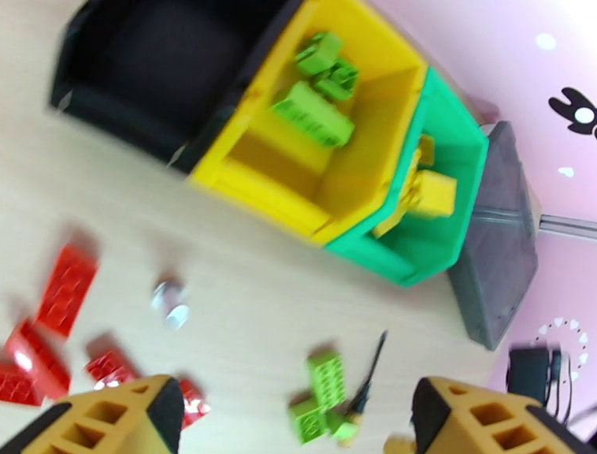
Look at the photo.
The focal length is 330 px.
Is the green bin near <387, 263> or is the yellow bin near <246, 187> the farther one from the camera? The green bin is further away.
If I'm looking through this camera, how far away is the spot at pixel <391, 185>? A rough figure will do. I'd estimate 236 mm.
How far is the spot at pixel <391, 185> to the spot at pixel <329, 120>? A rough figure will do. 72 mm or so.
